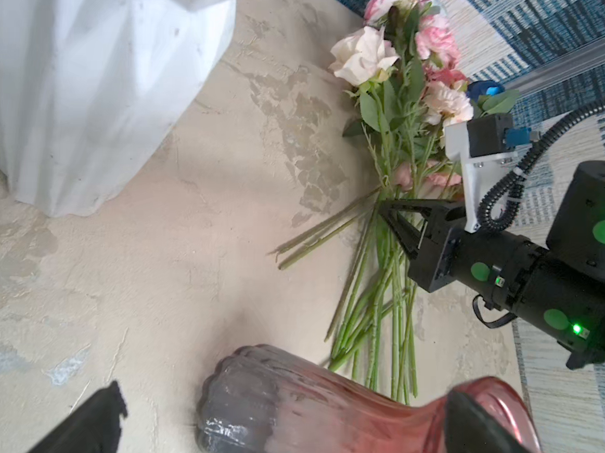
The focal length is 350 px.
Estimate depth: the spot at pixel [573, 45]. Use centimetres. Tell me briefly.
Looks like 69.1 cm.
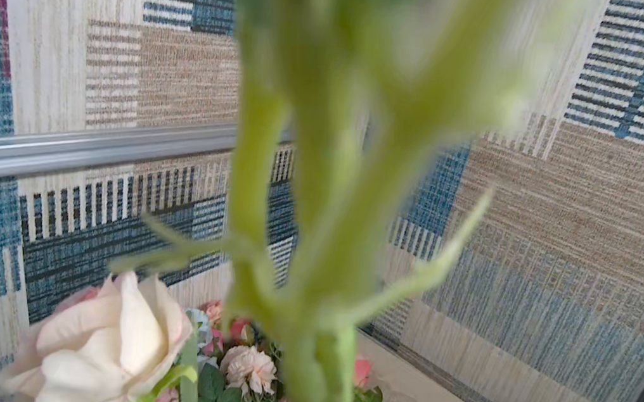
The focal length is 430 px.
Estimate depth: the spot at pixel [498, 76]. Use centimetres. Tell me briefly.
Looks like 7.3 cm.
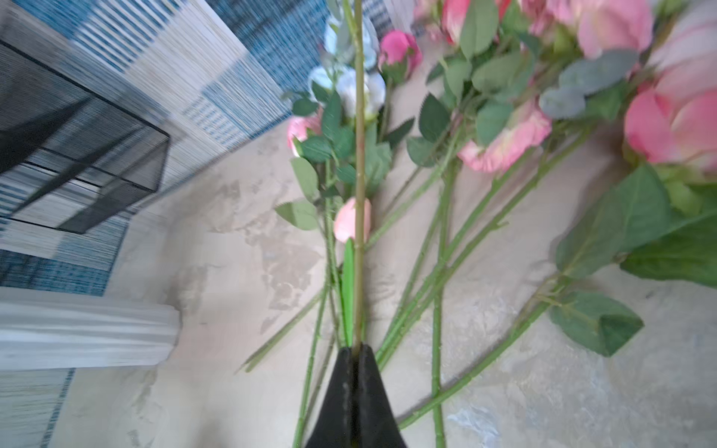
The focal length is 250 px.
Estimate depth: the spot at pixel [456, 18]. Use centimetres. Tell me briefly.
Looks like 23.8 cm.
